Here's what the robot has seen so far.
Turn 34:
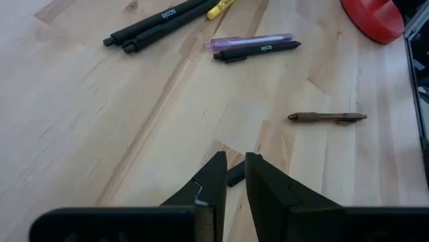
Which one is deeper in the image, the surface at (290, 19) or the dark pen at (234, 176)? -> surface at (290, 19)
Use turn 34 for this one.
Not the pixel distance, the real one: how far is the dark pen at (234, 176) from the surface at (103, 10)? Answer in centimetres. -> 19.6
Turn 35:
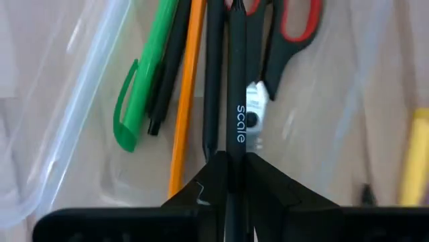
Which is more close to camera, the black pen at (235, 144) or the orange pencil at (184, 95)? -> black pen
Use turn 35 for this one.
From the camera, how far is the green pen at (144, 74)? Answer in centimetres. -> 12.9
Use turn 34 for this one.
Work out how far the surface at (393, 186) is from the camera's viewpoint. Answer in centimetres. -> 28.2
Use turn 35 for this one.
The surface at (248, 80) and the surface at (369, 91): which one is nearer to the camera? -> surface at (248, 80)
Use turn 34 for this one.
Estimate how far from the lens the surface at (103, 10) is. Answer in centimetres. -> 20.3
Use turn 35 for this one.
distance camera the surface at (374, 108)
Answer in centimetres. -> 15.9
